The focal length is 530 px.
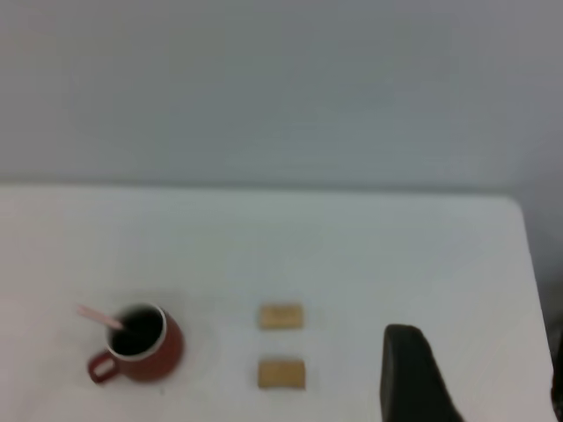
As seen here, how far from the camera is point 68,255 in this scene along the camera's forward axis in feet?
2.760

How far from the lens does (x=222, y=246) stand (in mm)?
839

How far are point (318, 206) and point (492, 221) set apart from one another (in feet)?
0.888

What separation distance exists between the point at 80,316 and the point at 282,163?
37.6cm

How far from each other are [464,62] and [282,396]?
0.476m

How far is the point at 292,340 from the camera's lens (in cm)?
75.0

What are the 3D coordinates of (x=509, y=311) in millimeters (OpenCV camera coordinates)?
(328, 135, 759)

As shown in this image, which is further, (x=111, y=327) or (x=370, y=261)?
(x=370, y=261)

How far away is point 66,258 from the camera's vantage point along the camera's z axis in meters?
0.838

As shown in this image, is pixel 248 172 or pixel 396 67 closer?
pixel 396 67

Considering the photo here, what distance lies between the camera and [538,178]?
32.20 inches

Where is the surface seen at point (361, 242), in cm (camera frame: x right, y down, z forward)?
(13.3, 4.2, 83.2)

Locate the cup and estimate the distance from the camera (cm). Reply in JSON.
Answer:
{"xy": [140, 346], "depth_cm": 69.6}

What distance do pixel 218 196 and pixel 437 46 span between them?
0.425 metres

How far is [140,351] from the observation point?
693 mm

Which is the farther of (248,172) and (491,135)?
(248,172)

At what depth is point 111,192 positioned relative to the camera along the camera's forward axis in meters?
0.906

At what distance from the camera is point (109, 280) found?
815 millimetres
